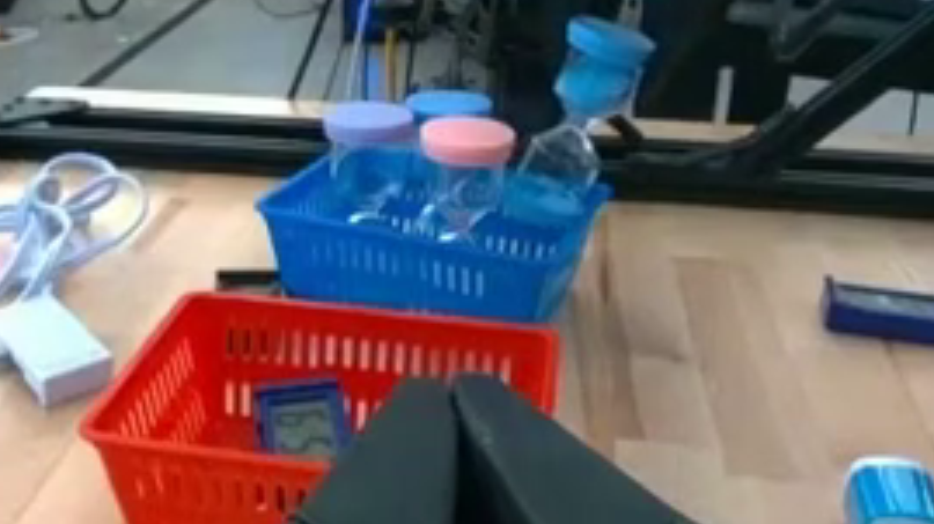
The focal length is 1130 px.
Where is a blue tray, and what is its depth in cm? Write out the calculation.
Location: (494, 279)
Endpoints: (270, 226), (577, 257)
Size in pixels = sqrt((577 - 270)**2 + (257 - 226)**2) = 309 px
Physical size ~ 15.0 cm
Depth = focal length * physical size / size in pixels = 1130 * 15.0 / 309 = 54.9 cm
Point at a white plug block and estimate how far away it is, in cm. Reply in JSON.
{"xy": [64, 362], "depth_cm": 49.4}
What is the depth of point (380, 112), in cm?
55.9
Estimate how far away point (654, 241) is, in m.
0.663
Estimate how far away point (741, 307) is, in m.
0.582
